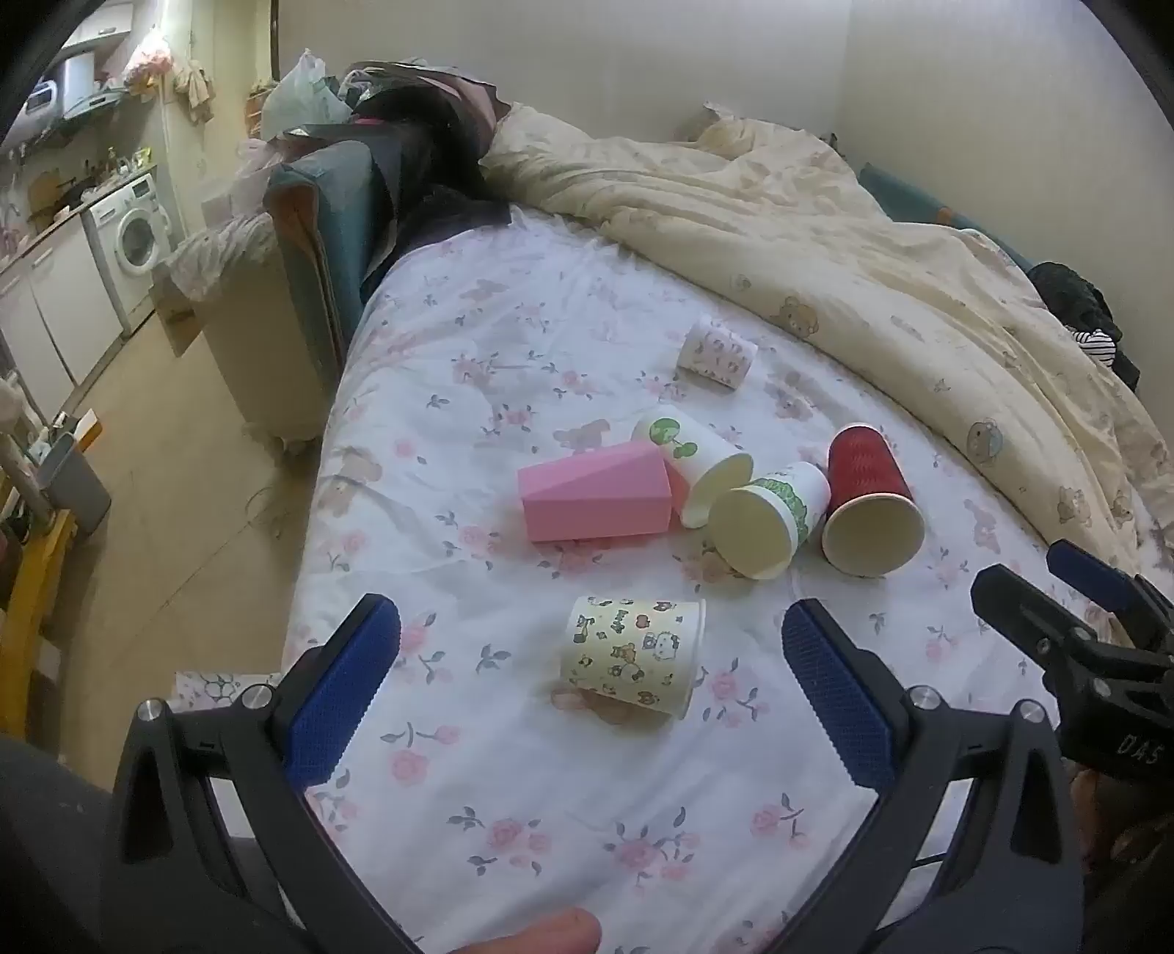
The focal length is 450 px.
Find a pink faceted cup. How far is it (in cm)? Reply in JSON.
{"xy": [594, 504], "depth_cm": 29.2}
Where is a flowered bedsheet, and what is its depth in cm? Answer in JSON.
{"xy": [513, 352], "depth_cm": 45.8}
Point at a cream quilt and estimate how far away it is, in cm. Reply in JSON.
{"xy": [844, 242], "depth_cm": 70.6}
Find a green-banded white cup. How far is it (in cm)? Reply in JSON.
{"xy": [767, 517], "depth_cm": 28.0}
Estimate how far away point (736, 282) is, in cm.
55.9
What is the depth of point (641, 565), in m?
0.314
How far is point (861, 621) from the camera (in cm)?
29.2
